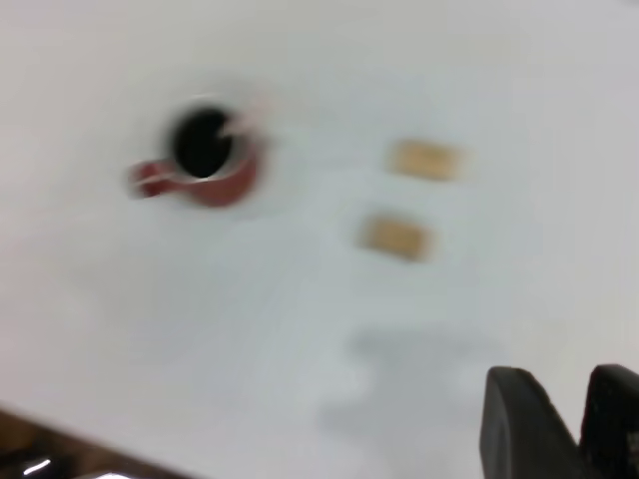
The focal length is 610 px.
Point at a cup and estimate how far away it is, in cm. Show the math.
Position in the image: (206, 174)
Opposite edges: (168, 134), (239, 199)
Size in pixels = sqrt((239 - 168)^2 + (199 - 134)^2) = 96 px
Physical size: about 9.2 cm
Distance = focal length * physical size / size in pixels = 610 * 9.2 / 96 = 58.5 cm
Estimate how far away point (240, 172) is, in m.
0.562
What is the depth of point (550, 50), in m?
0.613
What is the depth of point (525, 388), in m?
0.112
